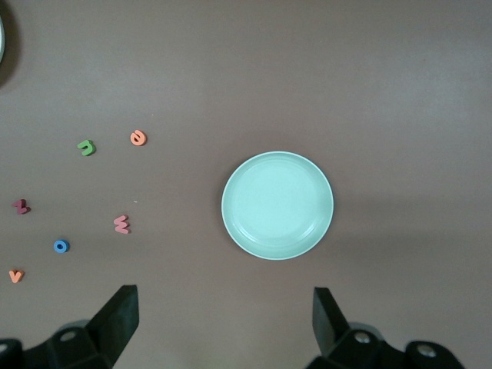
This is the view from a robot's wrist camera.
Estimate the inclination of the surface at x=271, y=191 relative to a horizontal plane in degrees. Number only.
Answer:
1
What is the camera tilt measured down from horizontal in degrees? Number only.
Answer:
80
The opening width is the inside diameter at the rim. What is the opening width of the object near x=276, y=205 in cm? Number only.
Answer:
18.7
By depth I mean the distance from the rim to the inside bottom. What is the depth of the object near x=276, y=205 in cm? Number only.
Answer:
2.0
